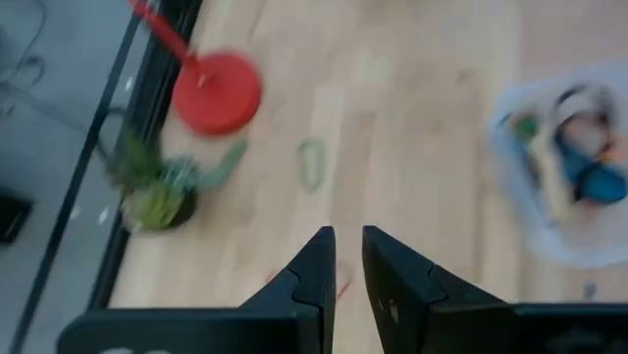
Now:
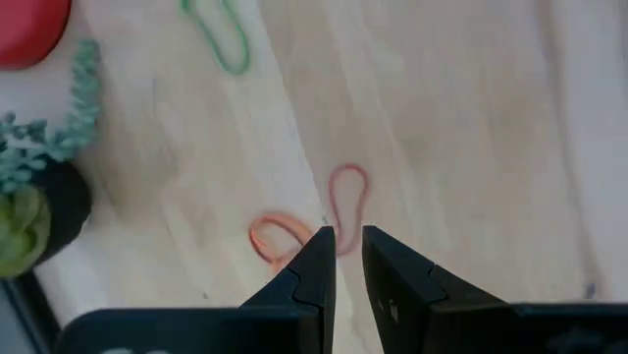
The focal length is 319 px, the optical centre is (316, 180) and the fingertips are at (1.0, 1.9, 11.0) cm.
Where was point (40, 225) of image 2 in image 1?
[172, 215]
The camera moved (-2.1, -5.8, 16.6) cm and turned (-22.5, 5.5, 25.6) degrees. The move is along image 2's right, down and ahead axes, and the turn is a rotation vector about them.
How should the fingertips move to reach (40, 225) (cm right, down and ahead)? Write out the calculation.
In image 1: (172, 215)
Lens distortion: small
With the camera's turn undone = (172, 215) rotated by (22.5, -5.5, -25.6) degrees = (138, 160)
Disparity in x = 138 - 40 = 98 px
Pixels from centre = 138 - 316 = -178 px
Depth = (focal length * move right - pixels from centre * move ahead) / disparity = (319 * (-2.1) - (-178) * 16.6) / 98 = (-669.9 - (-2954.8)) / 98 = 2284.9 / 98 = 23.3 cm
Right of the camera ~ -20.5 cm
Down from the camera ~ 3.4 cm
From the fingertips = (right, down, depth) - fingertips = (-20.5, 3.4, 23.3) - (1.0, 1.9, 11.0) = (-21.5, 1.5, 12.3) cm
Between the fingers? no
